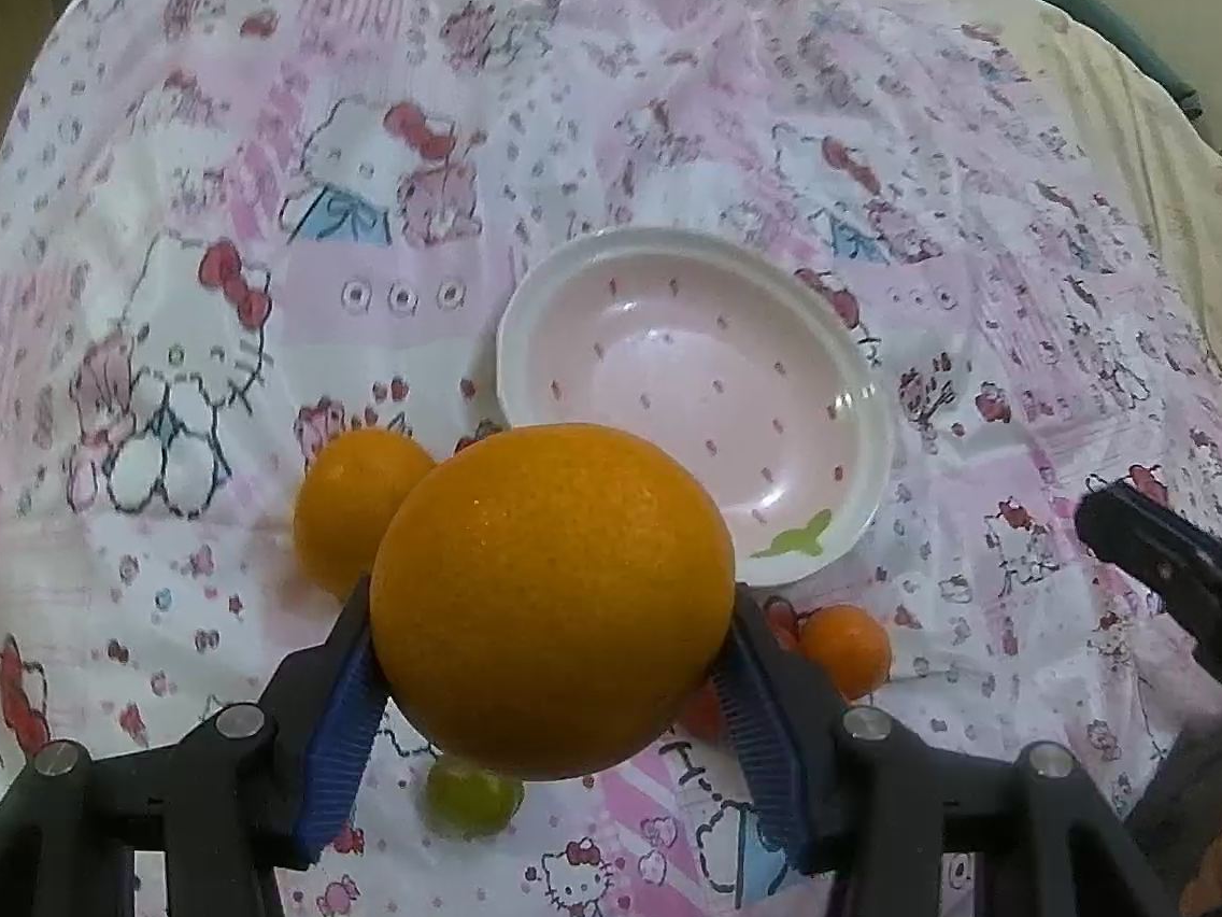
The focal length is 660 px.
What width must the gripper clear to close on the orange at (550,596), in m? 0.052 metres.
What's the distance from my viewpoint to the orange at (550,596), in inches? 3.4 inches.
